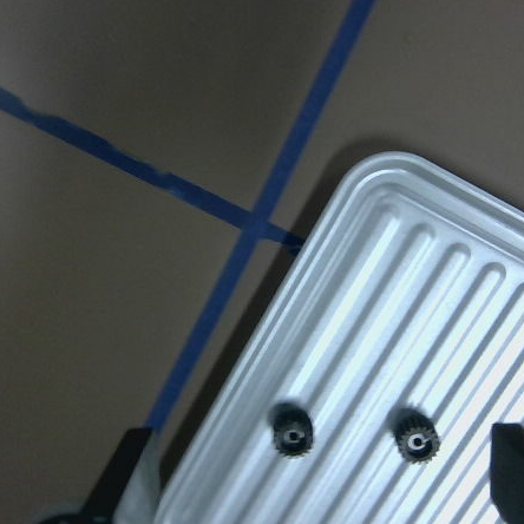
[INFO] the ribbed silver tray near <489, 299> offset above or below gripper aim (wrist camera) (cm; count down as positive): -1.5
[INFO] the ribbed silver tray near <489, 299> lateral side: right
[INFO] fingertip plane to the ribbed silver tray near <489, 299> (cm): 11.9
